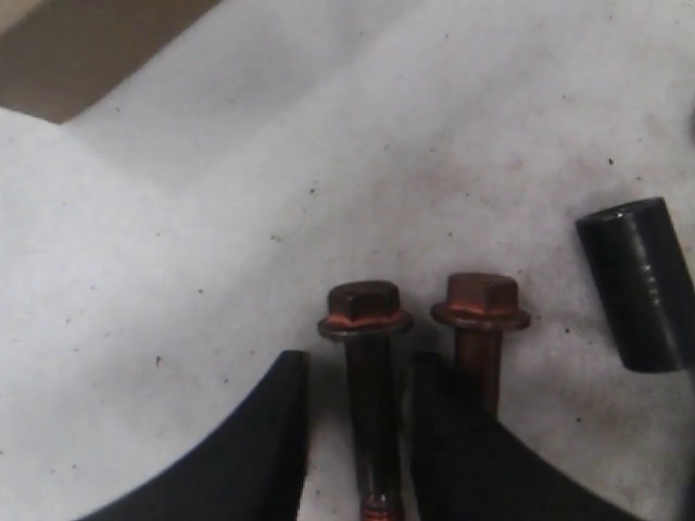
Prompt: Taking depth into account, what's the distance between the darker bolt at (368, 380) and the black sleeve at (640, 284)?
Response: roughly 5.7 cm

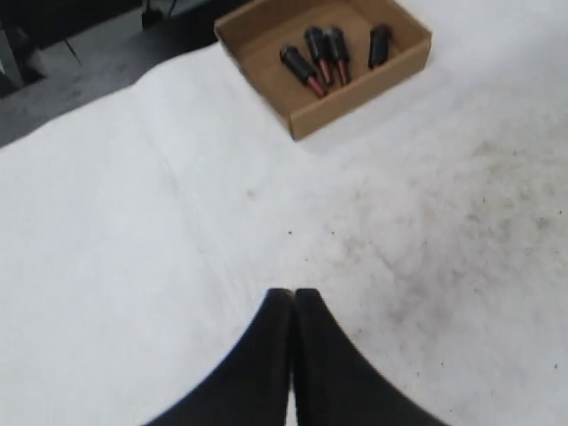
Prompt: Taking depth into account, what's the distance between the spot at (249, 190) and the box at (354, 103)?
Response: roughly 12.8 cm

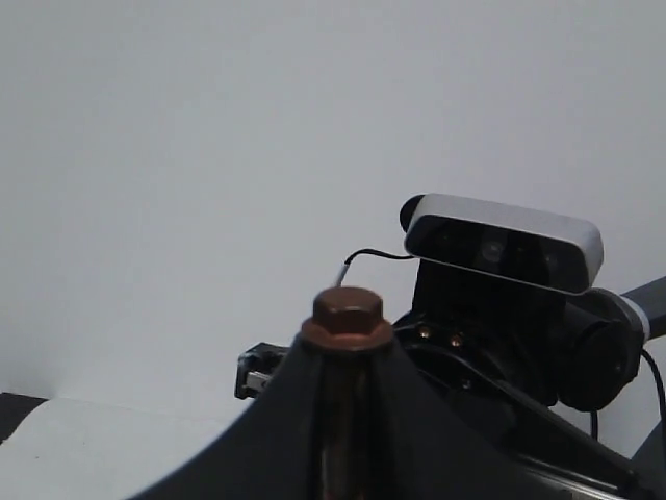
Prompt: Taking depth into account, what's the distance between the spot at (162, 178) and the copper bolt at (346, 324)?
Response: roughly 58.0 cm

